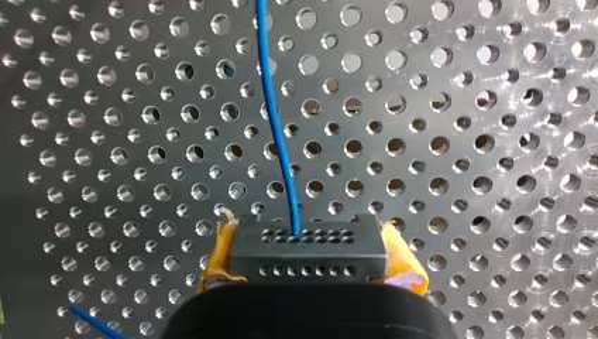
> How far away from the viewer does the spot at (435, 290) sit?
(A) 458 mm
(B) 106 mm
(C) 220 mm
(C) 220 mm
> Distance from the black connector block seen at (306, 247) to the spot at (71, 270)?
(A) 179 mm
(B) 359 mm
(A) 179 mm
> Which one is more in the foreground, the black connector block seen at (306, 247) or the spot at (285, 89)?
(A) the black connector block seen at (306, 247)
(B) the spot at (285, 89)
(A) the black connector block seen at (306, 247)
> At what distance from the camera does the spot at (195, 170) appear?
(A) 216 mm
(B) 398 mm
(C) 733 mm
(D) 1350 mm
(A) 216 mm
